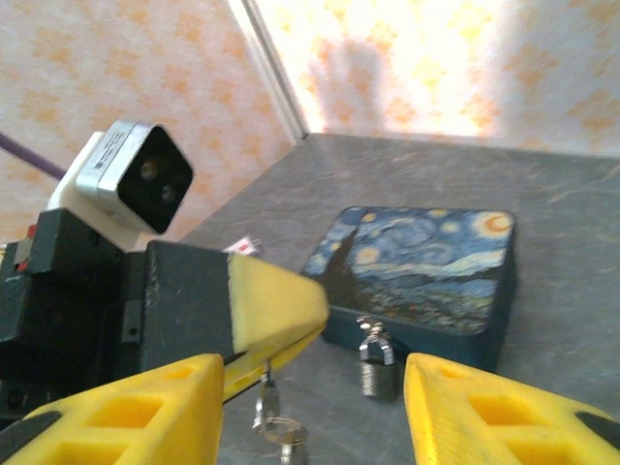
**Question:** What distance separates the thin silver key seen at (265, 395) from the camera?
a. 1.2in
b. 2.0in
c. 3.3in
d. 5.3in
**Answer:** d

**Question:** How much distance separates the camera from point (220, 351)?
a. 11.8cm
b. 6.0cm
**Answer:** a

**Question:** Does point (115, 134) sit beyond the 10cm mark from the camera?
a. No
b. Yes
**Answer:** b

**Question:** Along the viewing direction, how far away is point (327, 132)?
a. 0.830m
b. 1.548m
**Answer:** a

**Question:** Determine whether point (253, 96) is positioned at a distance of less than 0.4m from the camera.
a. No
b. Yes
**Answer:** a

